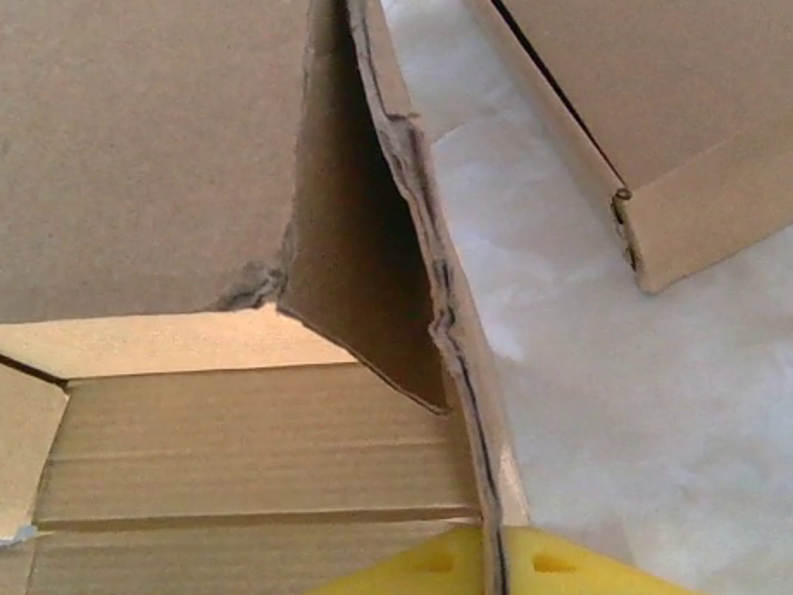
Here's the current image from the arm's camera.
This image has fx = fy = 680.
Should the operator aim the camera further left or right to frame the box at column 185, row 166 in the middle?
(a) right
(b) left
b
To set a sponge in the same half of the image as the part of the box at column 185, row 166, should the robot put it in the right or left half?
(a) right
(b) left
b
